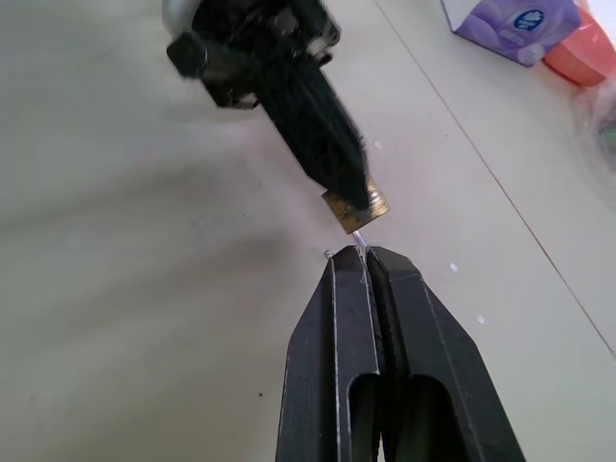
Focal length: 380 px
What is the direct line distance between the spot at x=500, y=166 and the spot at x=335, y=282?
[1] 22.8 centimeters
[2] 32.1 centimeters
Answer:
2
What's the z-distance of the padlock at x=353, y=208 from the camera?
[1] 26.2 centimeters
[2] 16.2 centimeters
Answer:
2
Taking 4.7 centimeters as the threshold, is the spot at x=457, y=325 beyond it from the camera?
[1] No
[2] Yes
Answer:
2
